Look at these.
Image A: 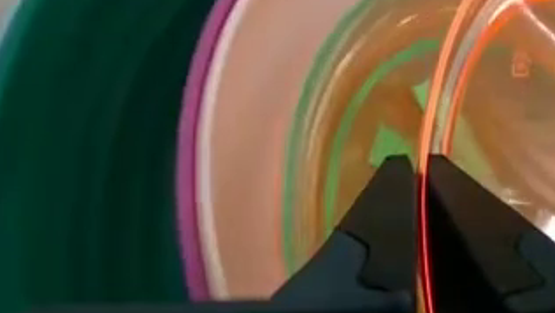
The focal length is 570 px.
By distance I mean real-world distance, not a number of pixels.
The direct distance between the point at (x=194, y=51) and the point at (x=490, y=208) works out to 81 mm.
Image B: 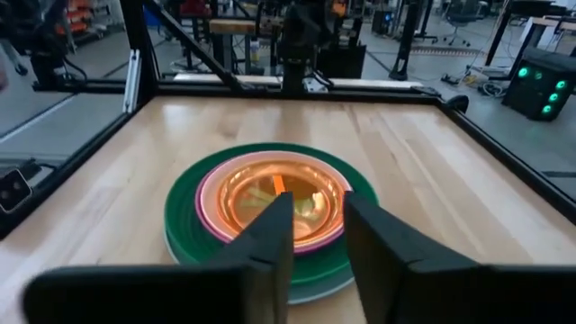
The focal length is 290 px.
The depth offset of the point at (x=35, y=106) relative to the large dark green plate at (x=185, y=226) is 2270 mm.
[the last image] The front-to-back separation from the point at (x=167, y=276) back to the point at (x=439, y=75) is 3521 mm.
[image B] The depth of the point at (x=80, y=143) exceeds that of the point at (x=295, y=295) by 251 mm.
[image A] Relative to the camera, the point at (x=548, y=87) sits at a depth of 144 mm.
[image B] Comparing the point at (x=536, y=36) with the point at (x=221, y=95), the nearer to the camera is the point at (x=221, y=95).
